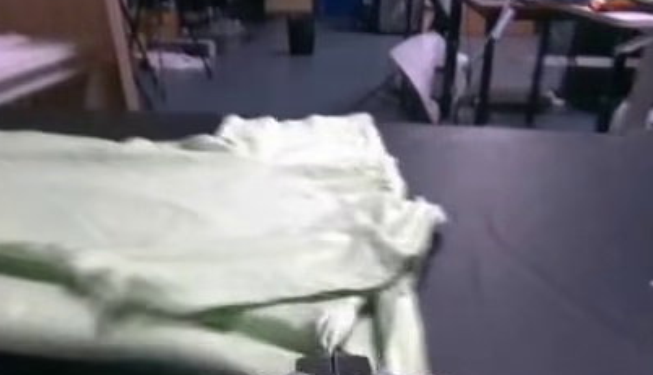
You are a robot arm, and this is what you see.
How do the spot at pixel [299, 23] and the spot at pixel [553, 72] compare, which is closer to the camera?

spot at pixel [553, 72]

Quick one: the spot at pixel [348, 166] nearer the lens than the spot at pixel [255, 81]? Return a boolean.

True

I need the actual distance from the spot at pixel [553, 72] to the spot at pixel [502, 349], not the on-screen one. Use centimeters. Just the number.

392

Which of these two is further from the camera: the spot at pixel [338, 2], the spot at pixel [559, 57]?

spot at pixel [338, 2]

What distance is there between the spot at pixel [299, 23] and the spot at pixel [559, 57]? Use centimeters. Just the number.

233

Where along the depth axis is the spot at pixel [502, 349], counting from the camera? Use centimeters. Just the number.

27

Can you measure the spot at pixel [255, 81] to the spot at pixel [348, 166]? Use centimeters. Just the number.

385

